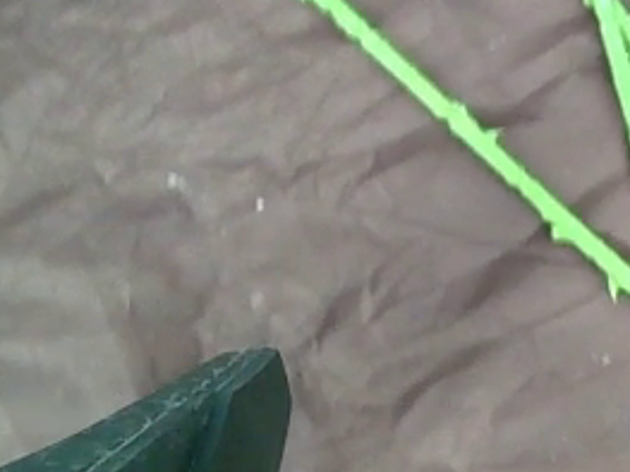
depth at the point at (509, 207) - 24.2 centimeters
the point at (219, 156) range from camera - 25.4 centimeters
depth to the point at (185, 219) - 25.6 centimeters
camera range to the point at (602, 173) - 23.7 centimeters
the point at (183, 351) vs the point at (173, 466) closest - the point at (173, 466)
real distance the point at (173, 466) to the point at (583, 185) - 15.0 centimeters
